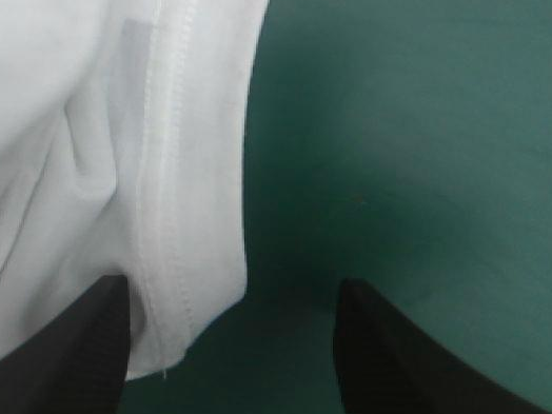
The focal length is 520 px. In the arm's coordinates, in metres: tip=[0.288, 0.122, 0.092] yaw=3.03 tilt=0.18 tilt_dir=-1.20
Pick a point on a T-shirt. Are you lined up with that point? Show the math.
T-shirt: pixel (70, 83)
Spot straight below the gripper: (235, 295)
Offset right in the picture: about -0.030 m
Offset up in the picture: about 0.053 m
Picture right, in the arm's axes = (cos(yaw), sin(yaw)) = (cos(3.03), sin(3.03)) = (-0.994, 0.111)
Picture up, in the arm's axes = (-sin(yaw), cos(yaw)) = (-0.111, -0.994)
Move = offset right * picture right + offset up * picture up = -0.030 * (-0.994, 0.111) + 0.053 * (-0.111, -0.994) = (0.024, -0.056) m
New position = tip + move = (0.288, 0.122) + (0.024, -0.056) = (0.312, 0.066) m
Length of the move = sqrt(0.024^2 + (-0.056)^2) = 0.061 m
Lined up (within 0.02 m)? 0.061 >= 0.02, so no
